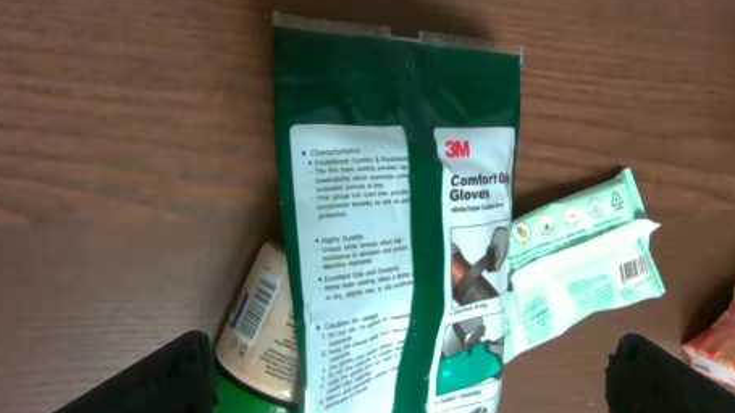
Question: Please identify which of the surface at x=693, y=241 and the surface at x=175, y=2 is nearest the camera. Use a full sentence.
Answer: In the depth comparison of the surface at x=693, y=241 and the surface at x=175, y=2, the closer one is the surface at x=175, y=2.

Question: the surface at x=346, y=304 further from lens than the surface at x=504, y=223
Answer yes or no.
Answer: No

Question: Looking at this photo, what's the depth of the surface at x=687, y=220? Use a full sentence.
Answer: The z-distance from the camera to the surface at x=687, y=220 is 0.349 m.

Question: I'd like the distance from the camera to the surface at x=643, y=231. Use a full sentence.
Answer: Seen from the camera, the surface at x=643, y=231 lies at a depth of 0.323 m.

